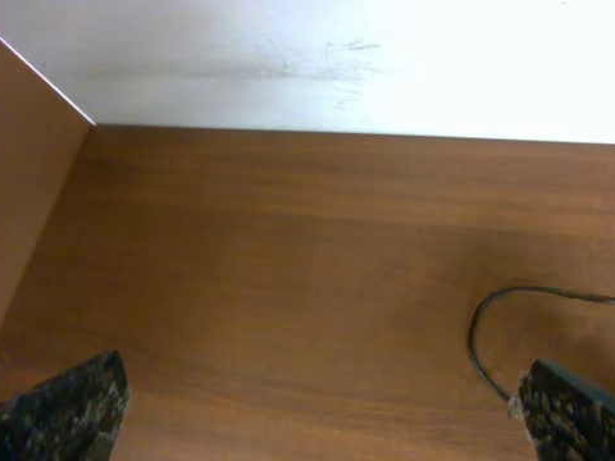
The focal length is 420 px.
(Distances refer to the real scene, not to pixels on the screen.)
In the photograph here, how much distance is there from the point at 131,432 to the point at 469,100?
62.9cm

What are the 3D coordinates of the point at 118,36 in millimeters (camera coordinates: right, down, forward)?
(-258, -266, 584)

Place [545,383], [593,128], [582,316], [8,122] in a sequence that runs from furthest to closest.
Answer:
[8,122] → [593,128] → [582,316] → [545,383]

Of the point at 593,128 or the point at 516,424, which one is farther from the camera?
the point at 593,128

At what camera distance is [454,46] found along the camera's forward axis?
483 millimetres

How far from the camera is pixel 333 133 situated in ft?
2.234

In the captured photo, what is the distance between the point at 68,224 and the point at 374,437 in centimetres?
58.7

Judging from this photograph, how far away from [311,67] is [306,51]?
0.025m

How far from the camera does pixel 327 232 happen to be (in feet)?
2.000

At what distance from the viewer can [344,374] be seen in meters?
0.522

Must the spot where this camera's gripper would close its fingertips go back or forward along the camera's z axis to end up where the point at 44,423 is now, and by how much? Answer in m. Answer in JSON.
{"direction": "back", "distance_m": 0.025}

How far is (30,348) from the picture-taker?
24.79 inches

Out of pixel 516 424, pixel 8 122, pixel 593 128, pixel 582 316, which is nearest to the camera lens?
pixel 516 424

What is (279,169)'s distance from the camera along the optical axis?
67.3 cm

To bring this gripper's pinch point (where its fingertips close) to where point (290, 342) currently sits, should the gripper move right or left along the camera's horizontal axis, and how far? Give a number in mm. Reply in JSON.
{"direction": "left", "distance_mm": 27}

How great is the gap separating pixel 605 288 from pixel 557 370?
1.726 ft

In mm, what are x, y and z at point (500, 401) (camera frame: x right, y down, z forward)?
(226, 200, 471)

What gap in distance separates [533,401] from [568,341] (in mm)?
482

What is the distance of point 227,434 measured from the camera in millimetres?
521

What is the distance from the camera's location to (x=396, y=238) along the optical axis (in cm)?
58.3

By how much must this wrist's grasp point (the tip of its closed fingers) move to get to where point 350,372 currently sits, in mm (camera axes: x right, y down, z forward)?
(49, 144, 426)

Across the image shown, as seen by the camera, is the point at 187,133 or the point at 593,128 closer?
the point at 593,128

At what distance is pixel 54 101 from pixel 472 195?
69.9 cm

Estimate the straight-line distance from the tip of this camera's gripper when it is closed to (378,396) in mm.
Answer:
448

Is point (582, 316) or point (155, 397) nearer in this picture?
point (582, 316)

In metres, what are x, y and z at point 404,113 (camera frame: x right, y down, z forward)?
(0.144, -0.174, 0.610)

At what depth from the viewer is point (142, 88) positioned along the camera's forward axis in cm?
68.1
